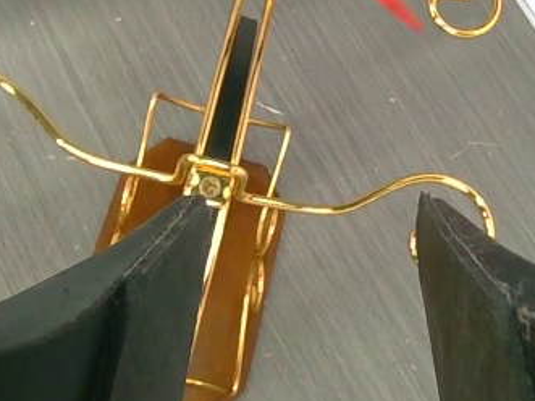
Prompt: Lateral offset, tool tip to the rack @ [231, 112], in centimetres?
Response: left: 3.3 centimeters

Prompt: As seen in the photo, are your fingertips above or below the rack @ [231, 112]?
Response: below

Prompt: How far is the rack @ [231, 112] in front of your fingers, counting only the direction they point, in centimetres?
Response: 9.0 centimeters

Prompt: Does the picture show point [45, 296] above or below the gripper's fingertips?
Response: below

